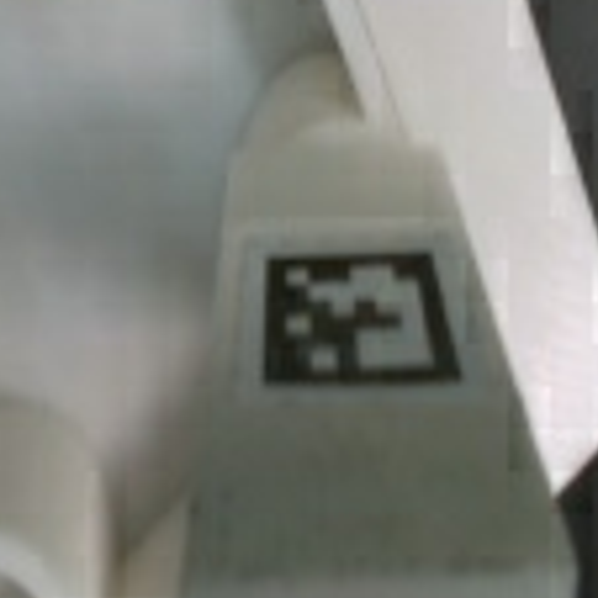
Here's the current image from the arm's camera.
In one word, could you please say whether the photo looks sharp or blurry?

Blurry

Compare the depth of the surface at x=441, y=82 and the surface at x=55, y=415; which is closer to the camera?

The surface at x=441, y=82.

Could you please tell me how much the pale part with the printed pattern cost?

I can't tell its price from the photo

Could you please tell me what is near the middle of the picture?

A black-and-white square marker

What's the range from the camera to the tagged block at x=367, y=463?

~7.5 centimetres.

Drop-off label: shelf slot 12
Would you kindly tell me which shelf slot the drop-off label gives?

Slot 12

